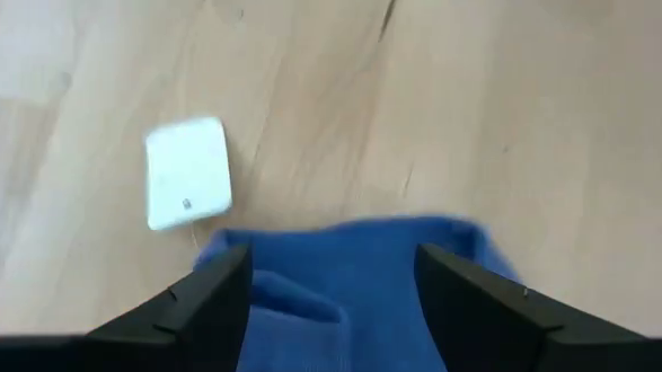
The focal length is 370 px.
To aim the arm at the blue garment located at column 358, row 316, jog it 1.4 centimetres right and 4.3 centimetres down.
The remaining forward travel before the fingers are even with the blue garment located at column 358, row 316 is 3.2 centimetres.
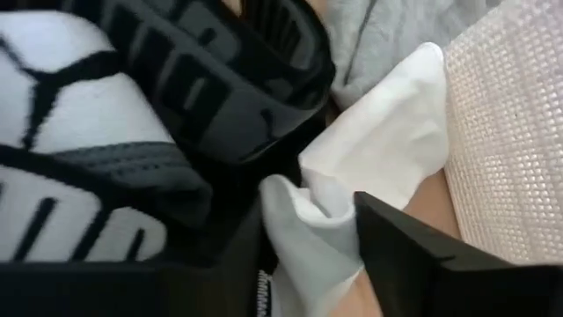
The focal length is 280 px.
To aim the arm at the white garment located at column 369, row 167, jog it 3.3 centimetres right and 0.2 centimetres up.
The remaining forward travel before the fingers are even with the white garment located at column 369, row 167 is 3.6 centimetres.
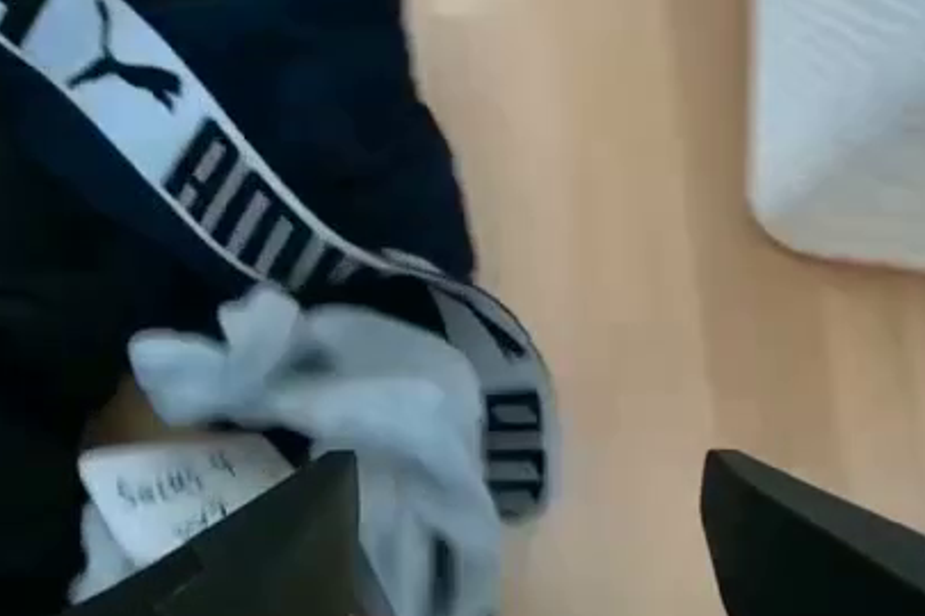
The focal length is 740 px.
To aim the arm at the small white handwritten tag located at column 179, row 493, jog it 7.7 centimetres left and 3.2 centimetres down.
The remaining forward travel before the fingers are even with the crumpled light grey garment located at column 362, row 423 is 4.8 centimetres.
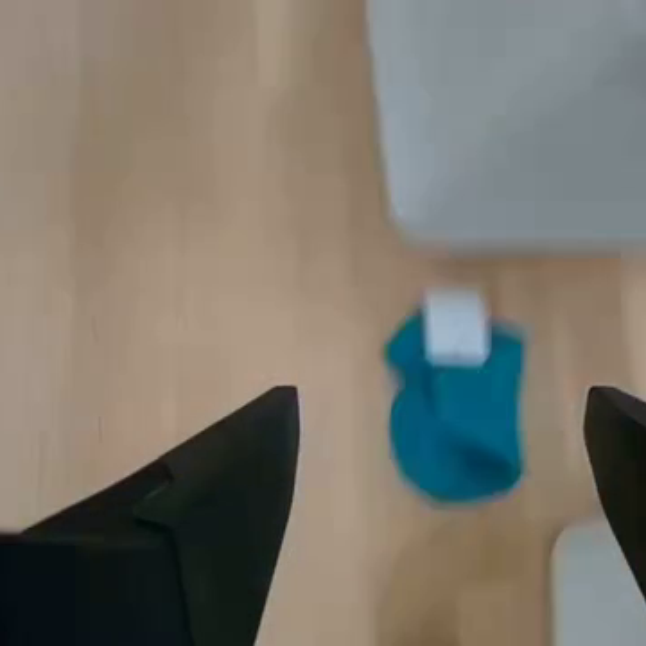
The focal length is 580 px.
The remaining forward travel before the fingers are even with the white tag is 22.5 centimetres.
